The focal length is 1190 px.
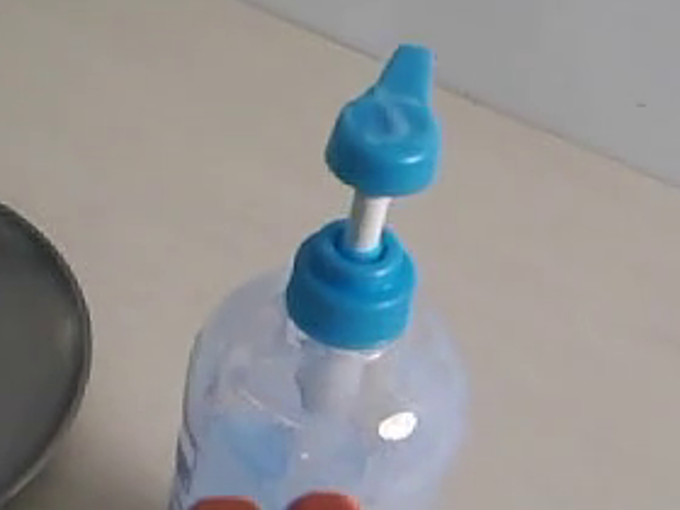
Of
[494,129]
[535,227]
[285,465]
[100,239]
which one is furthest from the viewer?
[494,129]

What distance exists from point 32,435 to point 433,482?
23.7cm

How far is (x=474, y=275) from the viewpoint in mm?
677

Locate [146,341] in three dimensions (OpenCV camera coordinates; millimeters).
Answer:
(-97, 44, 598)

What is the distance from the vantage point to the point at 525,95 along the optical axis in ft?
2.586

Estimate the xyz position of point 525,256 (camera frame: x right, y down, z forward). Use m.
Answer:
(0.106, 0.001, 0.697)

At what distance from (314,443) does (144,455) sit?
222 millimetres

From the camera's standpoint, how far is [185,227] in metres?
0.669

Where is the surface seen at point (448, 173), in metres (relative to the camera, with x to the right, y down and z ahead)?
(0.066, -0.050, 0.745)

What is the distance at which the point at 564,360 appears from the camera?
0.637 m

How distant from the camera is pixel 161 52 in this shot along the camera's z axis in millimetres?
796

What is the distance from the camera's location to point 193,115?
2.456 ft

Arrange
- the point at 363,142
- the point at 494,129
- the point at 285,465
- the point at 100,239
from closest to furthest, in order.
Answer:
1. the point at 363,142
2. the point at 285,465
3. the point at 100,239
4. the point at 494,129

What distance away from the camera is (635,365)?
64.3 cm

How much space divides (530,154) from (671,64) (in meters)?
0.101

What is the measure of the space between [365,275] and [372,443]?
0.170 ft

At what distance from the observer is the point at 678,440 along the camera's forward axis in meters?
0.608

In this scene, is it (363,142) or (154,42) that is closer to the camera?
(363,142)

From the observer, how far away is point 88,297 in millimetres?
614

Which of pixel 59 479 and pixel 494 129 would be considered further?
pixel 494 129

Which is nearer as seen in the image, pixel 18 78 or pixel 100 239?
pixel 100 239

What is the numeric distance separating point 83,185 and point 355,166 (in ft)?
1.351

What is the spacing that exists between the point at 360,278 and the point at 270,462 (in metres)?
0.066
